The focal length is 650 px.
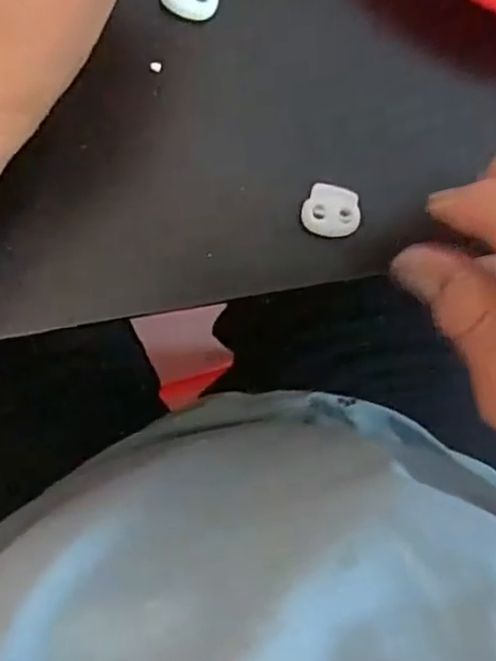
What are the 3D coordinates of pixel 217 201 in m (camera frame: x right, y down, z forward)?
(-0.014, -0.058, 0.304)

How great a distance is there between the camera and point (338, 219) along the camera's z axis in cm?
25.7

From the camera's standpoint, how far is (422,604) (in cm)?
20.2

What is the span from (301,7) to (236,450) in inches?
7.78

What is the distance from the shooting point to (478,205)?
0.20 metres

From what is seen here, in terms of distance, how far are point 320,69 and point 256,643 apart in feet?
0.77

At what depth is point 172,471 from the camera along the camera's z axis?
29.0 cm

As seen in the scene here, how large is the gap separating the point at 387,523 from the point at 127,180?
17.7 cm

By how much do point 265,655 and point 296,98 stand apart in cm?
22.9

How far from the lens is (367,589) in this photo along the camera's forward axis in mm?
205

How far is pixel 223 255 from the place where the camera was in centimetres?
30.9

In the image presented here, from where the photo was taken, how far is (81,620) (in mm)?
197

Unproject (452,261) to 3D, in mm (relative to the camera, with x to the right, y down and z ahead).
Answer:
(64, -21, 212)

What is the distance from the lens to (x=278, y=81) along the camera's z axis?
0.967 ft

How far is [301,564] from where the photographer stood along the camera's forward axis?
21.5 centimetres

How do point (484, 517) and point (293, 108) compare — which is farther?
point (293, 108)

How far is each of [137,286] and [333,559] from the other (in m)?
0.15

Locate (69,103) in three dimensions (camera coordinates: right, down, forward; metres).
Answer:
(-0.072, -0.090, 0.270)
